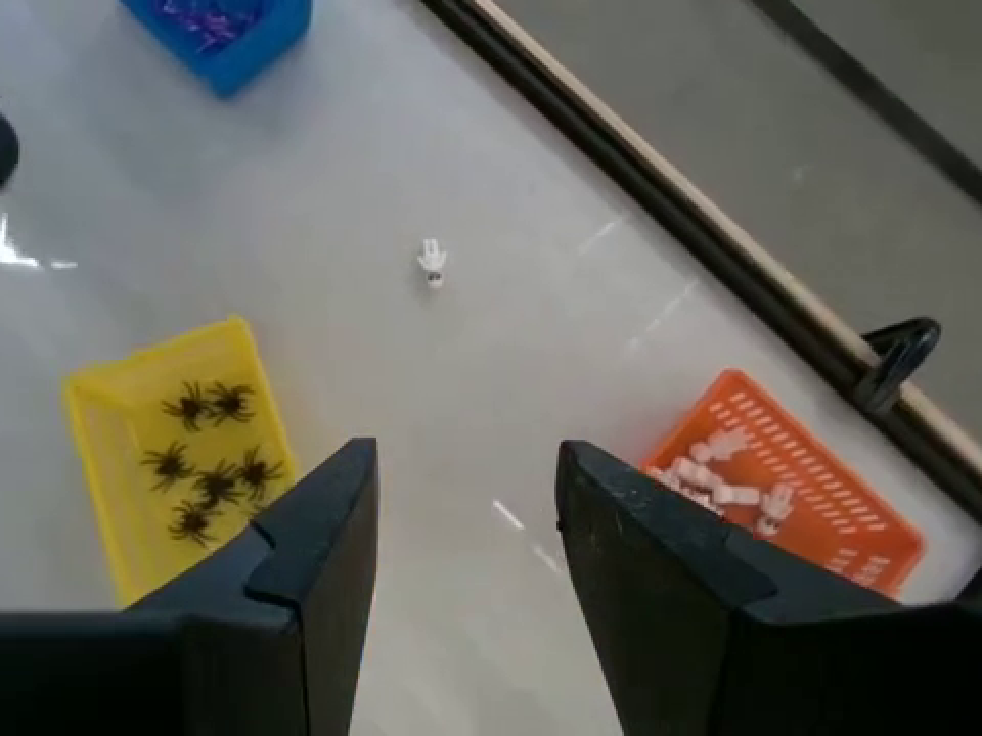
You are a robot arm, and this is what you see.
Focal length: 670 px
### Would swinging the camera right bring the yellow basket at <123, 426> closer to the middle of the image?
no

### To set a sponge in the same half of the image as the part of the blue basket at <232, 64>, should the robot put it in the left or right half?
left

